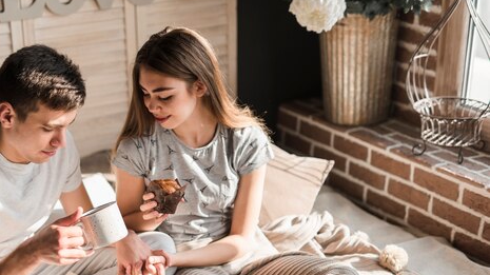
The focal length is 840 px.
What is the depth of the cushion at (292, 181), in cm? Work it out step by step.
Endpoints: (282, 149), (261, 227)
Real size ≈ 30.1 cm
Apparent size = sqrt((282 - 261)^2 + (227 - 149)^2) = 81 px
Distance from the camera = focal length * real size / apparent size = 840 * 30.1 / 81 = 312.1 cm
